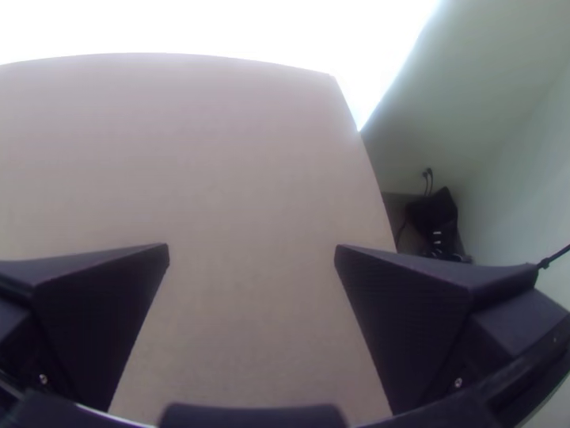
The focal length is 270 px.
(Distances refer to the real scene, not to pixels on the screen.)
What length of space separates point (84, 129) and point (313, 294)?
0.401m

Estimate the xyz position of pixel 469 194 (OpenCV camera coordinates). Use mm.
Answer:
(1166, -81, 1420)

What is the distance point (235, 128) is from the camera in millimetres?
396

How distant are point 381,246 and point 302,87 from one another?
33.4 centimetres

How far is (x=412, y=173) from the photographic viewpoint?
4.345ft

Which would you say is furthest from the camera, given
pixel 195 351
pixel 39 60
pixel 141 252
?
pixel 39 60

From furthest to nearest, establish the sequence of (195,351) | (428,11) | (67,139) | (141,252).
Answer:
(428,11) > (67,139) > (195,351) > (141,252)

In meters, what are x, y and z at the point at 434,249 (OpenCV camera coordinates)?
(0.908, 0.235, 1.471)

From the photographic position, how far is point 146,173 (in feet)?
1.046

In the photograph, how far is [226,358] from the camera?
0.251 meters

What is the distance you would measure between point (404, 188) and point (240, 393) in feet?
4.746

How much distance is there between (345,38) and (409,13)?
0.725 ft

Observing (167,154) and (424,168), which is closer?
(167,154)

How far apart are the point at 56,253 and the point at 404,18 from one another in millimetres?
938

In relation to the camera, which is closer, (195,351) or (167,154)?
(195,351)

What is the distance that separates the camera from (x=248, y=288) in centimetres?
29.4

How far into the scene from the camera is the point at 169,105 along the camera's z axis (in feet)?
1.254

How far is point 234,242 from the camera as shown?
12.38 inches

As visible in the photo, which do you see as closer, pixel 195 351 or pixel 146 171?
pixel 195 351

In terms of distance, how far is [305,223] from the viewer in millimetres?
353

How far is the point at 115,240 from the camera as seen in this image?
0.269 metres

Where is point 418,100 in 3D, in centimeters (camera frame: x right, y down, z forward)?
(51.6, -40.7, 87.4)

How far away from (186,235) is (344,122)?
346mm
